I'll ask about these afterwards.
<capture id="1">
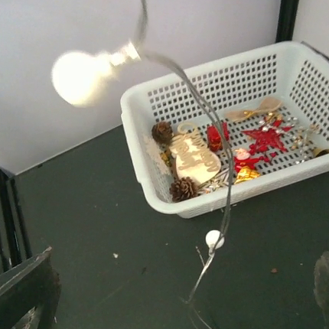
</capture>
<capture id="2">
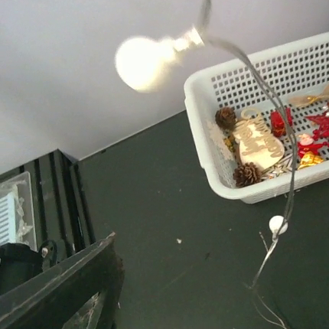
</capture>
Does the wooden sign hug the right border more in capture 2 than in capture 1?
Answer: yes
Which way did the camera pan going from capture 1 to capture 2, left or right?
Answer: left
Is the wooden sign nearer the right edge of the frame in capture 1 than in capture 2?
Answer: no
